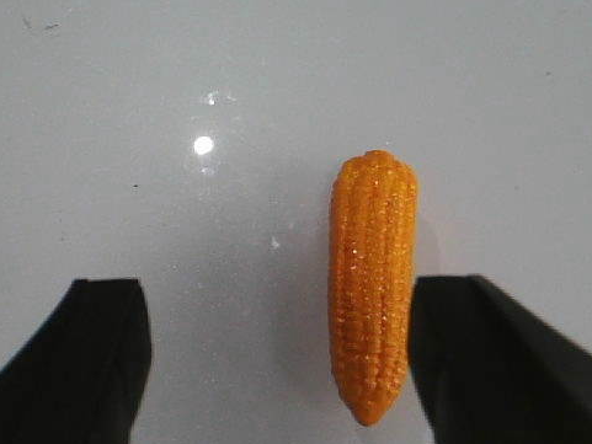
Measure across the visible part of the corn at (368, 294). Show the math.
True size: about 13.7 cm
Opposite edges: (361, 423), (377, 150)
Size in the image = sqrt((377 - 361)^2 + (423 - 150)^2) = 273 px
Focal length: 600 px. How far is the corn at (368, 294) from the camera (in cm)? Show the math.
Depth = focal length * true size / size in the image = 600 * 13.7 / 273 = 30.1 cm
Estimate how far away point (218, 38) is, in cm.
43.6
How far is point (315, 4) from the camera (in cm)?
44.0
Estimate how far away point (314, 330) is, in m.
0.332
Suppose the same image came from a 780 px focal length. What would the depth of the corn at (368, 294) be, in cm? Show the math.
Depth = focal length * true size / size in the image = 780 * 13.7 / 273 = 39.1 cm
